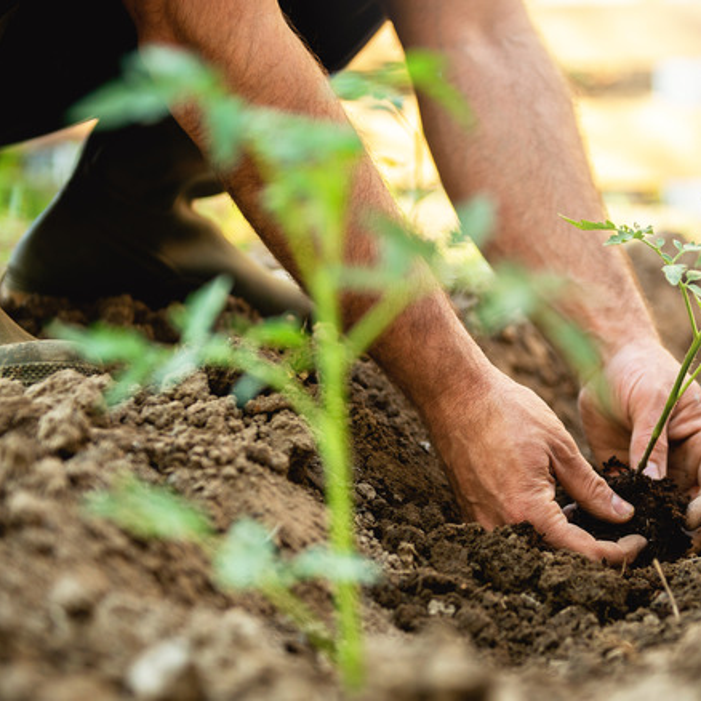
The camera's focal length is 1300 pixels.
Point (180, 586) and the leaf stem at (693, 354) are 33.0 centimetres apart.
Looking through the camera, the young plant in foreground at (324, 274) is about 54.2 centimetres away.
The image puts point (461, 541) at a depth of 76.8 centimetres.
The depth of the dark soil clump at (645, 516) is 81.1 centimetres.
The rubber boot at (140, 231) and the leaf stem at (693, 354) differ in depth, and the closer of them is the leaf stem.
